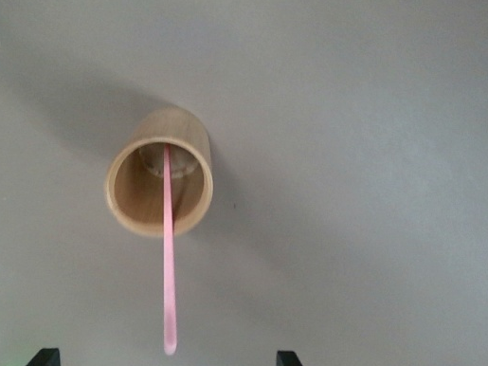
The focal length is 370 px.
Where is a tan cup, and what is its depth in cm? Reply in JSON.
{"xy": [134, 178], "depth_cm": 33.4}
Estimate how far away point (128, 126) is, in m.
0.372
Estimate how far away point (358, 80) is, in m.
0.350
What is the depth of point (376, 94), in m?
0.356
